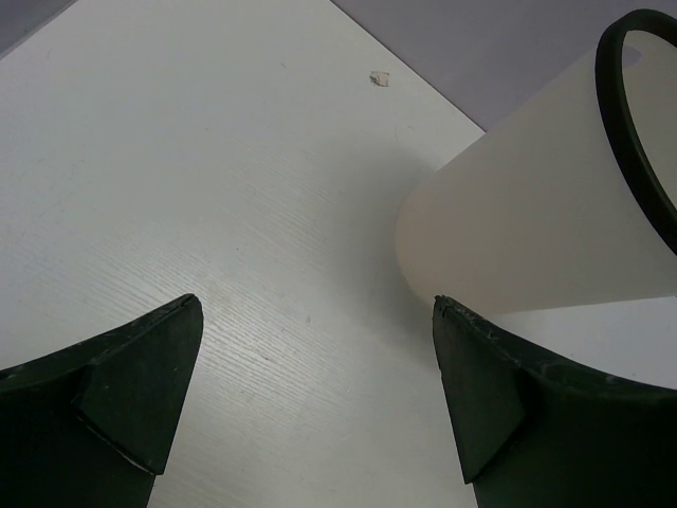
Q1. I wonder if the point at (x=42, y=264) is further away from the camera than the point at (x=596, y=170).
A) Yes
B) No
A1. A

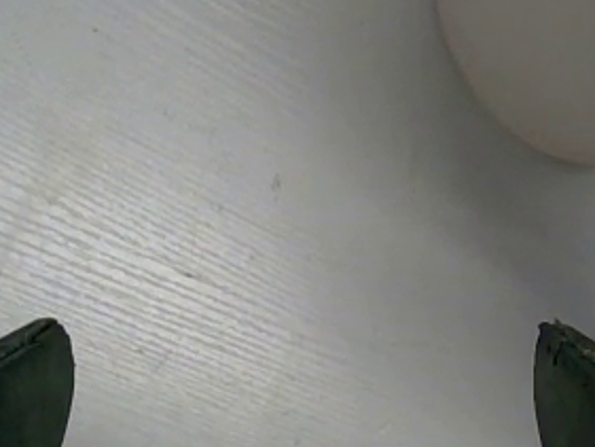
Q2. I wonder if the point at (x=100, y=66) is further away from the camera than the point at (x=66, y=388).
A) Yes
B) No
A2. A

